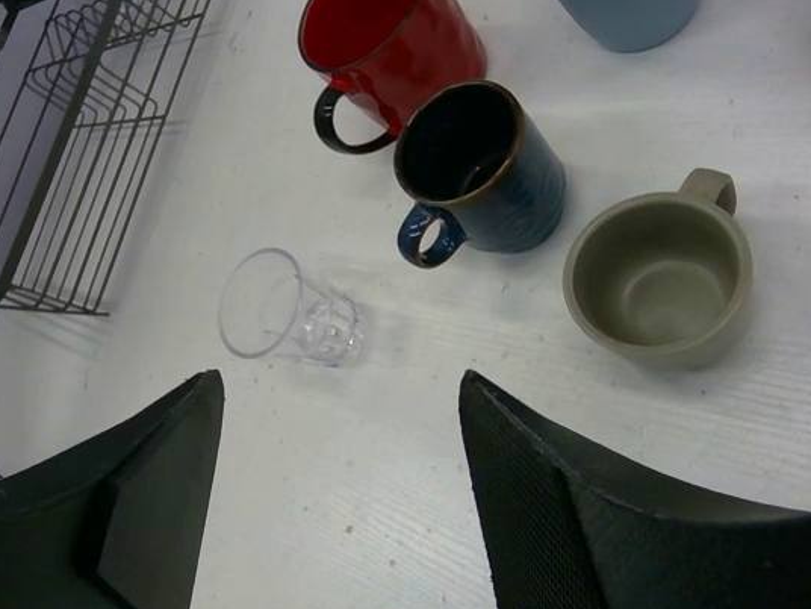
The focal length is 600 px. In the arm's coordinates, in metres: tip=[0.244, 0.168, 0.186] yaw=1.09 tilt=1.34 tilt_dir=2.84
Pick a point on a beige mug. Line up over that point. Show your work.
Beige mug: at (658, 267)
Spot straight below the gripper: (567, 450)
Offset right in the picture ≈ 0.056 m
Offset up in the picture ≈ 0.074 m
Picture right, in the arm's axes = (cos(yaw), sin(yaw)) = (cos(1.09), sin(1.09)) = (0.462, 0.887)
Picture up, in the arm's axes = (-sin(yaw), cos(yaw)) = (-0.887, 0.462)
Move = offset right × picture right + offset up × picture up = 0.056 × (0.462, 0.887) + 0.074 × (-0.887, 0.462) = (-0.040, 0.084) m
New position = tip + move = (0.244, 0.168) + (-0.040, 0.084) = (0.204, 0.252) m
Length of the move = √((-0.040)² + 0.084²) = 0.093 m
Already lined up (within 0.02 m)? 0.093 ≥ 0.02, so no
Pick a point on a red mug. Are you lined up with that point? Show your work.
Red mug: at (394, 65)
Spot straight below the gripper: (567, 450)
Offset right in the picture ≈ -0.038 m
Offset up in the picture ≈ 0.197 m
Picture right, in the arm's axes = (cos(yaw), sin(yaw)) = (cos(1.09), sin(1.09)) = (0.462, 0.887)
Picture up, in the arm's axes = (-sin(yaw), cos(yaw)) = (-0.887, 0.462)
Move = offset right × picture right + offset up × picture up = -0.038 × (0.462, 0.887) + 0.197 × (-0.887, 0.462) = (-0.192, 0.057) m
New position = tip + move = (0.244, 0.168) + (-0.192, 0.057) = (0.052, 0.225) m
Length of the move = √((-0.192)² + 0.057²) = 0.200 m
Lined up (within 0.02 m)? 0.200 ≥ 0.02, so no
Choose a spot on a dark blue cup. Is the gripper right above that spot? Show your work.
Dark blue cup: at (477, 165)
Spot straight below the gripper: (567, 450)
Offset right in the picture ≈ -0.015 m
Offset up in the picture ≈ 0.145 m
Picture right, in the arm's axes = (cos(yaw), sin(yaw)) = (cos(1.09), sin(1.09)) = (0.462, 0.887)
Picture up, in the arm's axes = (-sin(yaw), cos(yaw)) = (-0.887, 0.462)
Move = offset right × picture right + offset up × picture up = -0.015 × (0.462, 0.887) + 0.145 × (-0.887, 0.462) = (-0.136, 0.054) m
New position = tip + move = (0.244, 0.168) + (-0.136, 0.054) = (0.108, 0.222) m
Length of the move = √((-0.136)² + 0.054²) = 0.146 m
Lined up (within 0.02 m)? 0.146 ≥ 0.02, so no
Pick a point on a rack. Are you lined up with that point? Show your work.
Rack: at (23, 226)
Spot straight below the gripper: (567, 450)
Offset right in the picture ≈ -0.362 m
Offset up in the picture ≈ 0.194 m
Picture right, in the arm's axes = (cos(yaw), sin(yaw)) = (cos(1.09), sin(1.09)) = (0.462, 0.887)
Picture up, in the arm's axes = (-sin(yaw), cos(yaw)) = (-0.887, 0.462)
Move = offset right × picture right + offset up × picture up = -0.362 × (0.462, 0.887) + 0.194 × (-0.887, 0.462) = (-0.339, -0.231) m
New position = tip + move = (0.244, 0.168) + (-0.339, -0.231) = (-0.095, -0.063) m
Length of the move = √((-0.339)² + (-0.231)²) = 0.410 m
Lined up (within 0.02 m)? 0.410 ≥ 0.02, so no
